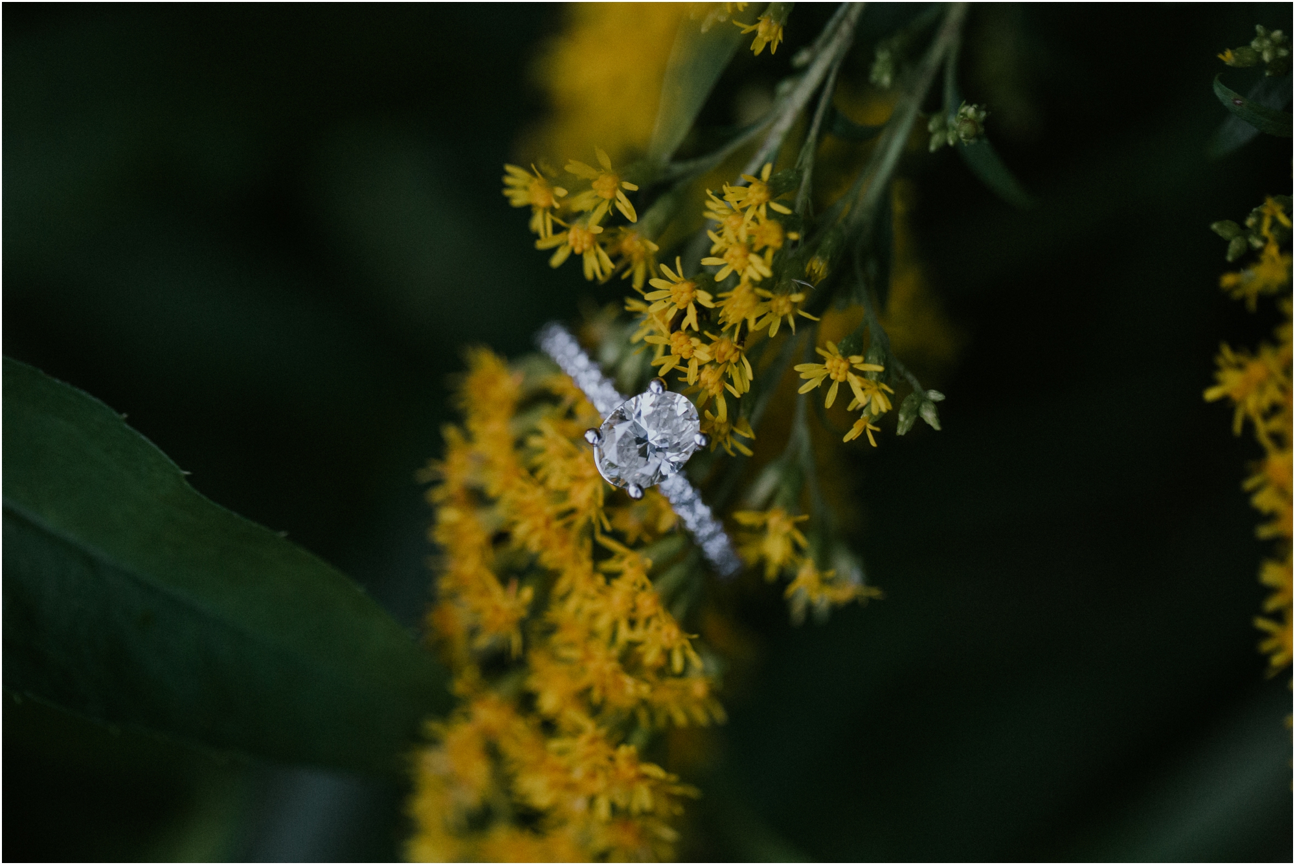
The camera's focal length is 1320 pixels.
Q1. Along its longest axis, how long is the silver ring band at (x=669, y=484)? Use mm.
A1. 19mm, roughly.

